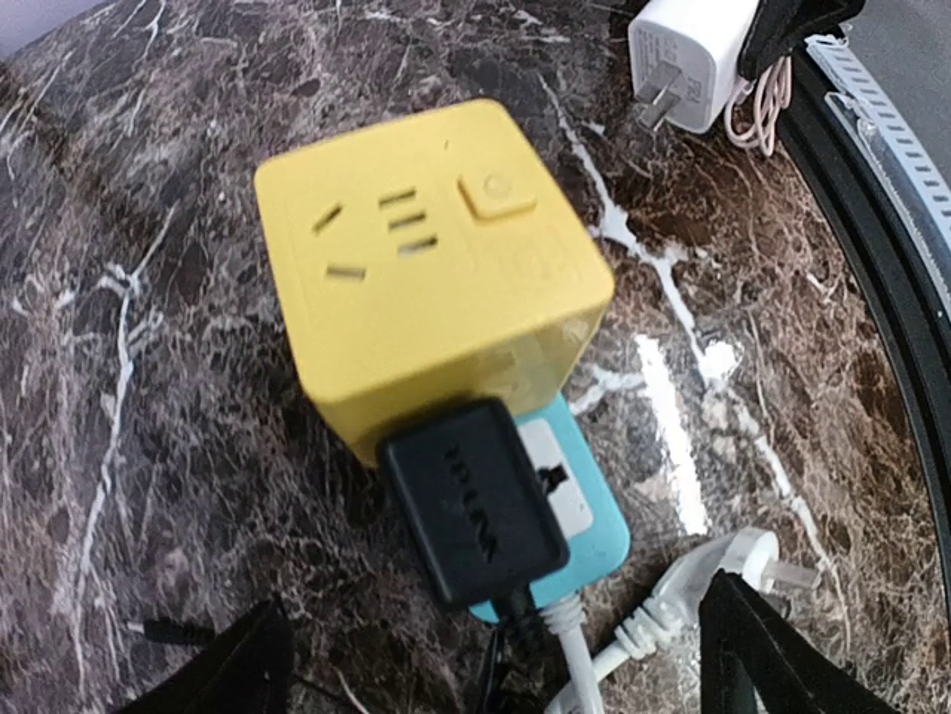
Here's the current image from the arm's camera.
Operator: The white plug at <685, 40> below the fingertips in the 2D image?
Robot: No.
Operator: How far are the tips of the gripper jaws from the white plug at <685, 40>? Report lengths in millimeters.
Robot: Roughly 143 millimeters.
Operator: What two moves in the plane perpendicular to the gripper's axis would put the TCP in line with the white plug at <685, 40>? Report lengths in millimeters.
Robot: Move the gripper 52 millimeters to the right and 118 millimeters up.
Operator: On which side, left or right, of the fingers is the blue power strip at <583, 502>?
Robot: For the blue power strip at <583, 502>, it's right.
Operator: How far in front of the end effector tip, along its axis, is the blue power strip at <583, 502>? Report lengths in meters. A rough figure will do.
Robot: Something like 0.04 meters.
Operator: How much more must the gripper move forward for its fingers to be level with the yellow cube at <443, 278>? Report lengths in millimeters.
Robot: Roughly 26 millimeters.
